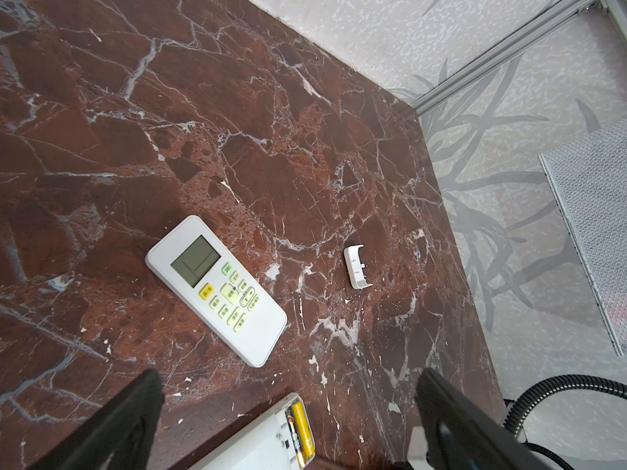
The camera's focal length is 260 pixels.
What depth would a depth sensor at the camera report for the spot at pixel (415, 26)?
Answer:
546 millimeters
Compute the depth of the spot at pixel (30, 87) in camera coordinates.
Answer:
173 millimeters
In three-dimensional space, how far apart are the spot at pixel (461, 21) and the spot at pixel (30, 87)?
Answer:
707 millimeters
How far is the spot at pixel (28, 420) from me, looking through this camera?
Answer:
136 millimeters
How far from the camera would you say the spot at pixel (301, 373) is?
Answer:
273 millimeters
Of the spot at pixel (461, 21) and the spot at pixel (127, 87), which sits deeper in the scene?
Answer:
the spot at pixel (461, 21)
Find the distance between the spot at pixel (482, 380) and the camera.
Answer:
574 millimeters
